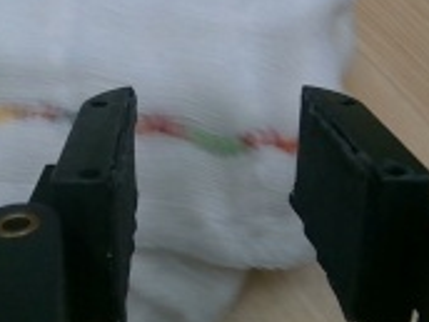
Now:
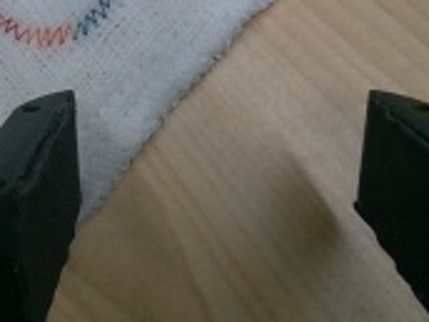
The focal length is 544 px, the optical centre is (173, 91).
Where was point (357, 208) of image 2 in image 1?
on the gripper
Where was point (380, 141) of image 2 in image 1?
on the gripper
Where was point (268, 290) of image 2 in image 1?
out of view
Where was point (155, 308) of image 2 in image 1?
out of view
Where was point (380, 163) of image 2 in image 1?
on the gripper
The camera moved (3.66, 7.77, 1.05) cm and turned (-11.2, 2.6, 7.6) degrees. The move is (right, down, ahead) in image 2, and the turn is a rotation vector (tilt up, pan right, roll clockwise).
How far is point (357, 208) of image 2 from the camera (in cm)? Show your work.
In image 1: it moves with the camera, so can't triangulate
Depth ≈ 11.4 cm
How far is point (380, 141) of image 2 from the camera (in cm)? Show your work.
In image 1: it moves with the camera, so can't triangulate
Depth ≈ 8.8 cm
